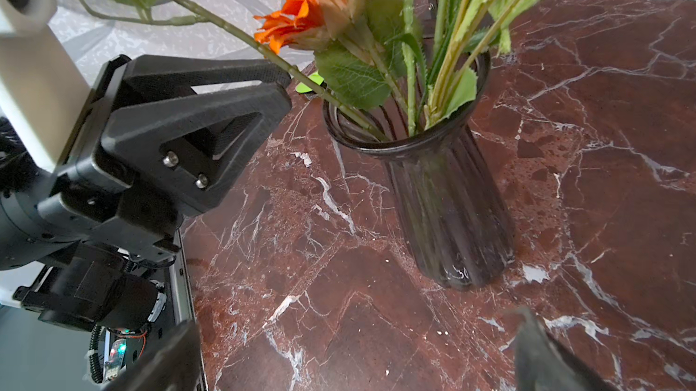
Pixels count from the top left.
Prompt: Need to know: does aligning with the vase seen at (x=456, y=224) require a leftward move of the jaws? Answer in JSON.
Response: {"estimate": false}

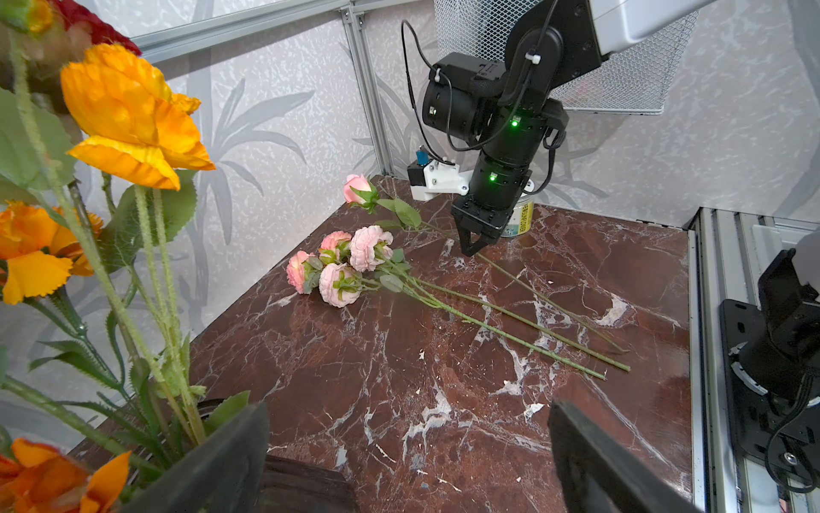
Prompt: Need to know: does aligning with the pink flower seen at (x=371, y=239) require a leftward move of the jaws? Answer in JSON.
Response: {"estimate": true}

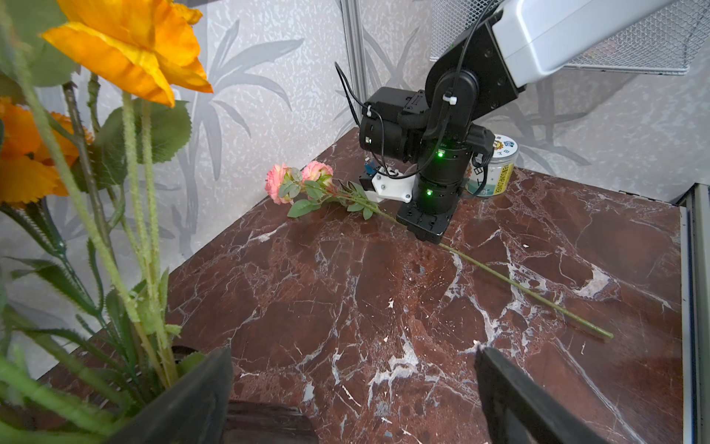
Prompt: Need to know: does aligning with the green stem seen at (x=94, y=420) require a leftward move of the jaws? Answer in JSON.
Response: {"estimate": true}

